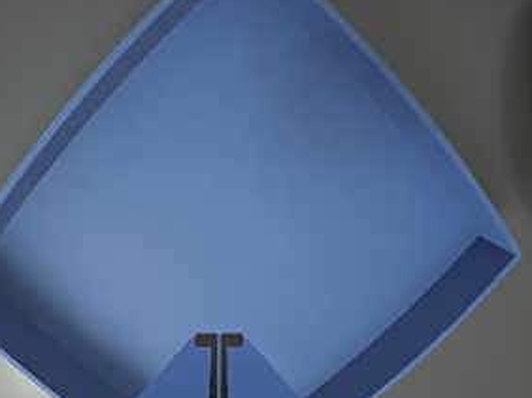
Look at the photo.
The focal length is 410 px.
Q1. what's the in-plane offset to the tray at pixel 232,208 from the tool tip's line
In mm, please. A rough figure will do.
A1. Right: 7 mm; up: 31 mm.

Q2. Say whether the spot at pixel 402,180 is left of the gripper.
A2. No.

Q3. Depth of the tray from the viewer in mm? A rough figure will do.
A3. 204 mm.

